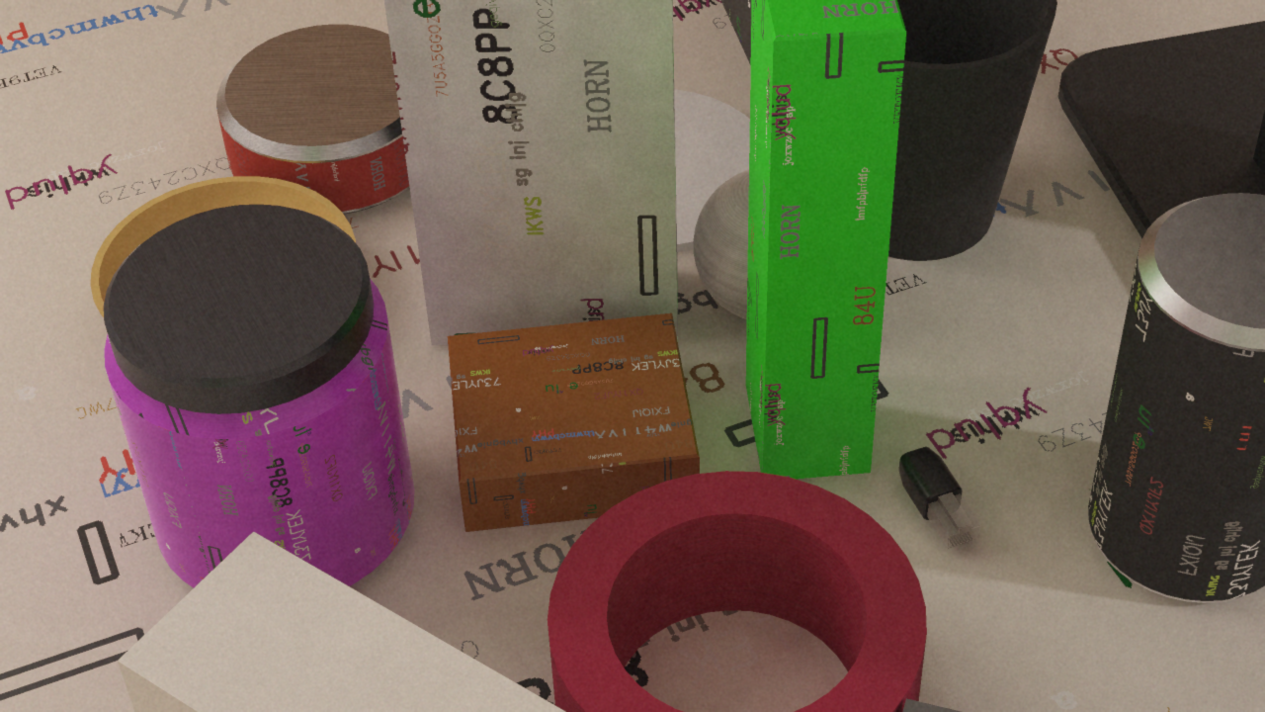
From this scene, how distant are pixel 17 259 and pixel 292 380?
23.9 centimetres

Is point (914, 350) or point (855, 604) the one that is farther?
point (914, 350)

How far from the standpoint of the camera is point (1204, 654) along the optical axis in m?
0.650

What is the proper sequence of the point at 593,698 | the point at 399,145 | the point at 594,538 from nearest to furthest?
the point at 593,698 < the point at 594,538 < the point at 399,145

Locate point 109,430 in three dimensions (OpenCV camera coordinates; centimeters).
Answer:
(-18.4, 2.6, 73.1)

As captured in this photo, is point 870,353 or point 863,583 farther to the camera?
point 870,353

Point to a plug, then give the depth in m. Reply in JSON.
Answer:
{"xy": [938, 496], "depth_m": 0.683}

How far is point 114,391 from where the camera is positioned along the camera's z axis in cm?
62.6

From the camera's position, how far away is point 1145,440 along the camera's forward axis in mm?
625

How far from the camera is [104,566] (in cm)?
68.8

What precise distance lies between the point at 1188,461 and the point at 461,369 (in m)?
0.244

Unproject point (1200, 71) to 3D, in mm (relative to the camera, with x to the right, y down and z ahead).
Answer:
(230, -115, 840)

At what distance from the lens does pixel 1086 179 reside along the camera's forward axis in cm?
81.1

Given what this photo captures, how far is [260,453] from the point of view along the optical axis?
24.20 inches

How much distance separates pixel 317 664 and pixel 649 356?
190mm

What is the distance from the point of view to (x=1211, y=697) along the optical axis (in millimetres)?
639

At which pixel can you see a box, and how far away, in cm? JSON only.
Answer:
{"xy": [567, 418], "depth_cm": 69.2}

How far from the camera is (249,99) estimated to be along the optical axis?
0.804 metres

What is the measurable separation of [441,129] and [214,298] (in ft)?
0.342
